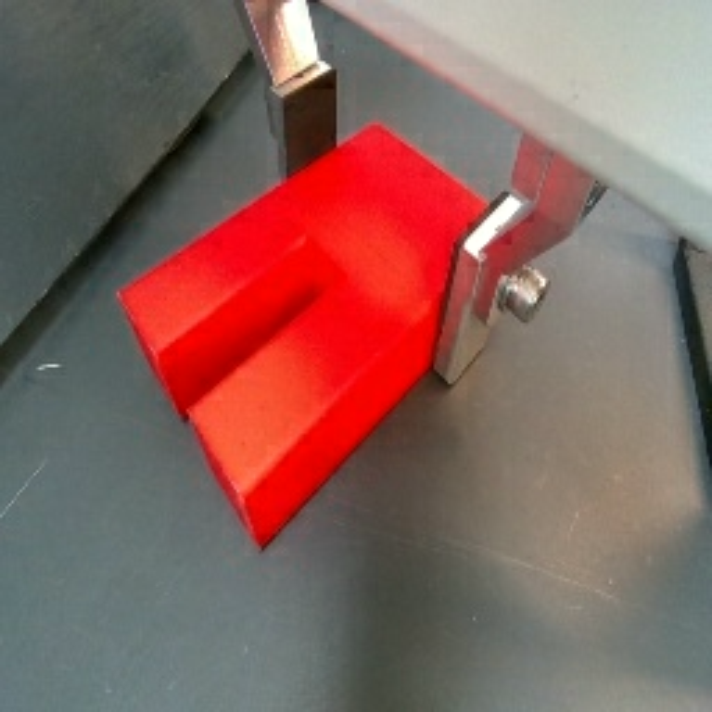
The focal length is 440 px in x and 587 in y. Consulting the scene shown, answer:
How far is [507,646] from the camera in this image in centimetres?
9.8

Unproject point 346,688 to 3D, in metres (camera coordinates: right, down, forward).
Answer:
(0.000, 0.054, 0.095)

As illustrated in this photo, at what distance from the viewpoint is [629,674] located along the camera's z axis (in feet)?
0.312

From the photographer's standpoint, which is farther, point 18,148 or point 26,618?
point 18,148

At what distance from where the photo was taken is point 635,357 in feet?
0.452

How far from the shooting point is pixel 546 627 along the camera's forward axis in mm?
100

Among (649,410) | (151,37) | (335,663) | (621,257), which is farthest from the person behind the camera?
(151,37)

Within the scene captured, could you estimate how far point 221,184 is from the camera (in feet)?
0.618

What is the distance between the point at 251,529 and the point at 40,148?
13.0cm

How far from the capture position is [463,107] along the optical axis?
21.8cm

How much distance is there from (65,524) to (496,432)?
12.0 centimetres

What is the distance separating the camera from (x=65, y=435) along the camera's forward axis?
0.419ft

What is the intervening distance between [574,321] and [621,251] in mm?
38

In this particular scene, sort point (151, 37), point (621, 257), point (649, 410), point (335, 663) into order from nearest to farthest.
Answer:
point (335, 663) < point (649, 410) < point (621, 257) < point (151, 37)

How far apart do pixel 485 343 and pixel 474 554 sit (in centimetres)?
5.4

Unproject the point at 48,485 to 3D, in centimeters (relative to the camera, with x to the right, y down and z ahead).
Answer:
(-8.3, 2.6, 12.0)

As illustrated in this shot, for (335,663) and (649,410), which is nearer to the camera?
(335,663)

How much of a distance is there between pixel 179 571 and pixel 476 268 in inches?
3.71

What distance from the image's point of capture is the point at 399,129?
208 millimetres

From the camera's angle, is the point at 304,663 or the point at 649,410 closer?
the point at 304,663

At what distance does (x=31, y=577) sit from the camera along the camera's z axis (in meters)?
0.108

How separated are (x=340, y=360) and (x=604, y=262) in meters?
0.109

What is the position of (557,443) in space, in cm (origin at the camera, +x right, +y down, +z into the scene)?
(6.0, 1.8, 12.3)
